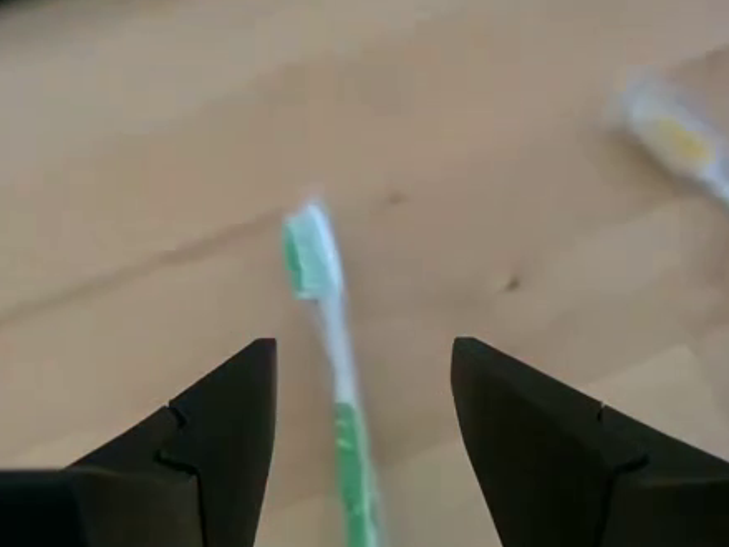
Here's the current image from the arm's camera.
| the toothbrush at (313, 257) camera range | 182 mm |
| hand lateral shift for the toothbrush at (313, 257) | 10 mm left |
